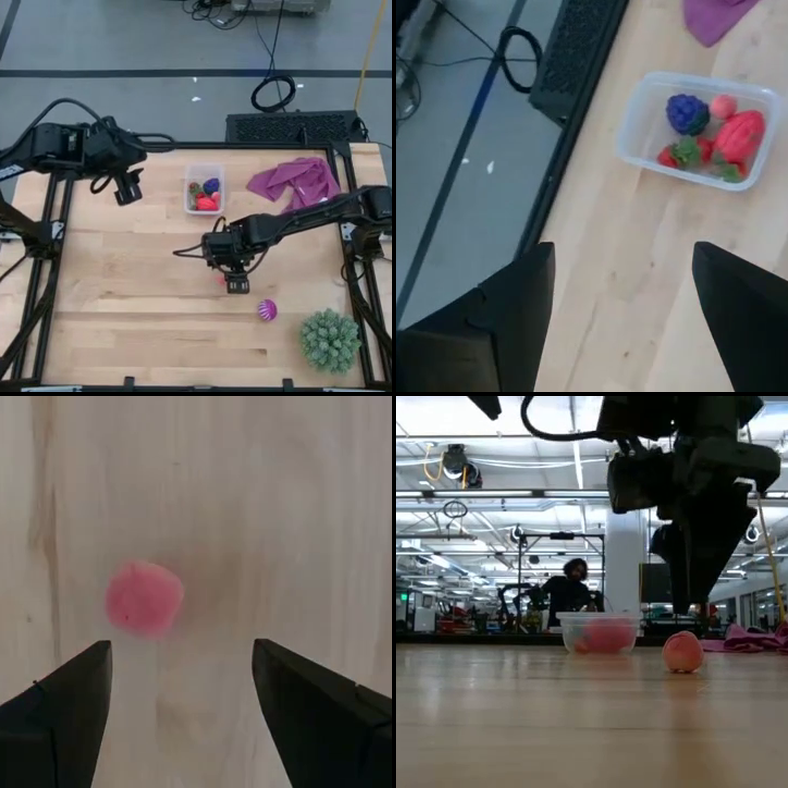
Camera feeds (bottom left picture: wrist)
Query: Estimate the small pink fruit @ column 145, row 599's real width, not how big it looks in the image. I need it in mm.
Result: That'd be about 33 mm.
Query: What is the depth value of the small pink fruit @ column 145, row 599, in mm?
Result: Estimated at 144 mm.
